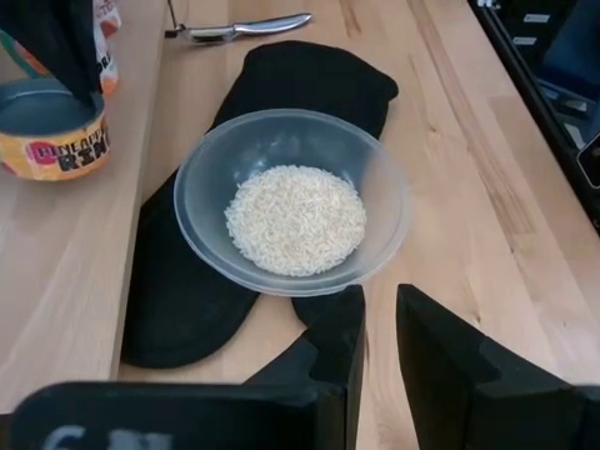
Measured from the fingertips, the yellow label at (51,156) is 223 mm away.
